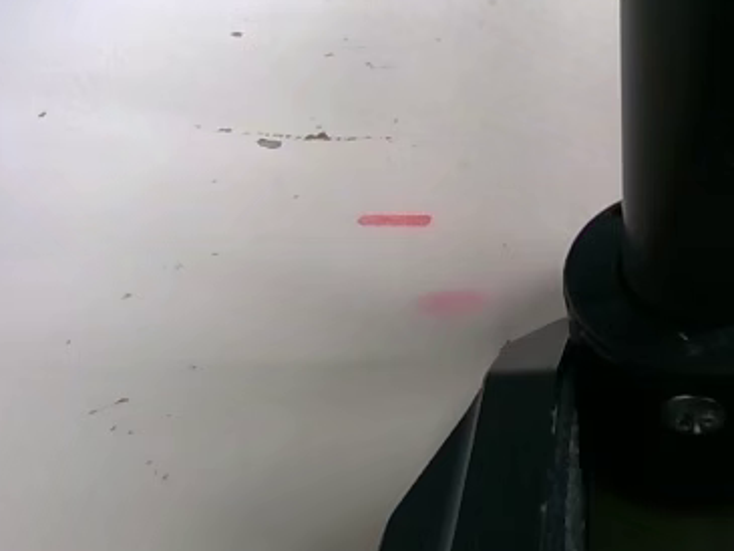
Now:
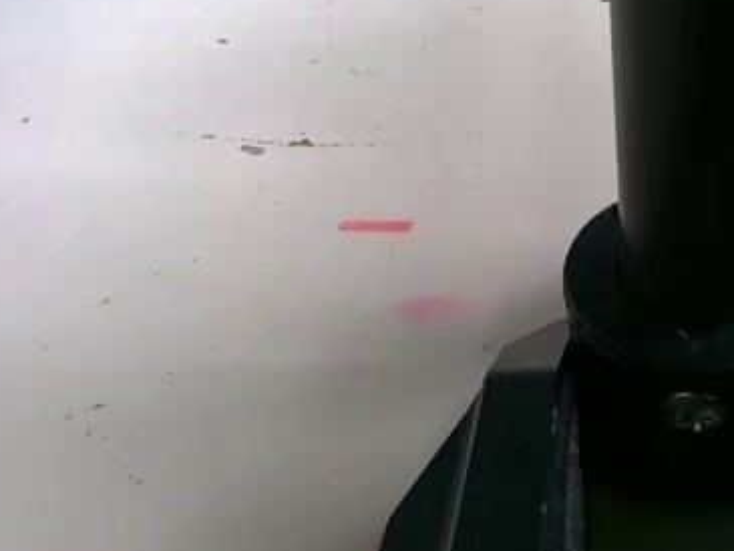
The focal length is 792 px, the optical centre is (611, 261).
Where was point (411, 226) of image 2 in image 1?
[429, 220]
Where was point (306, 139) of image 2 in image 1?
[323, 133]
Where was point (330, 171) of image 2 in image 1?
[347, 165]
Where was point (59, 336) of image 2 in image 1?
[79, 331]
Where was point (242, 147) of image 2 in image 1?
[259, 141]
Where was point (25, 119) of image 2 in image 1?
[41, 114]
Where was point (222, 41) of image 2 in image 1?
[236, 34]
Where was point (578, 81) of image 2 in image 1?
[593, 74]
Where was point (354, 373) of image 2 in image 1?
[375, 367]
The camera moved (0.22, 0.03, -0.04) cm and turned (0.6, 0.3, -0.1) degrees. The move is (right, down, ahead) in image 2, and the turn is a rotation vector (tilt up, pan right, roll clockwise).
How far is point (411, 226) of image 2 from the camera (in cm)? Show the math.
Match in image 1: (429, 220)
Lens distortion: small
Without the rotation = (429, 220) rotated by (-0.6, -0.3, 0.1) degrees = (425, 228)
Parallax in x = 425 - 411 = 14 px
Pixels from centre = 425 - 611 = -186 px
Depth = (focal length * move right - pixels from centre * move ahead) / parallax = (792 * 0.22 - (-186) * (-0.04)) / 14 = (174.24 - 7.44) / 14 = 166.8 / 14 = 11.9 cm
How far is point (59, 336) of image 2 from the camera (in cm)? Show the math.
Match in image 1: (79, 331)
Lens distortion: too large to triangulate
Estimated depth ≈ 11.1 cm
